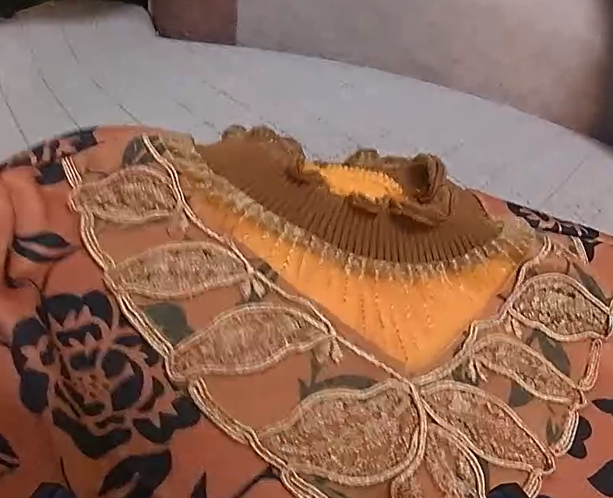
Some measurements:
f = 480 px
Query: Camera-wise, the point at (x=568, y=355) or the point at (x=602, y=104), which is closer?
Result: the point at (x=568, y=355)
Query: Work out whether the point at (x=91, y=51) or the point at (x=302, y=472) is the more distant one.
Result: the point at (x=91, y=51)
Query: Estimate depth: the point at (x=529, y=255).
Result: 8.2 in
Query: Of the two, the point at (x=449, y=483) and the point at (x=534, y=285), which one is farther back?
Result: the point at (x=534, y=285)
Query: The point at (x=602, y=104) and the point at (x=529, y=255): distance?
Result: 14.5 in
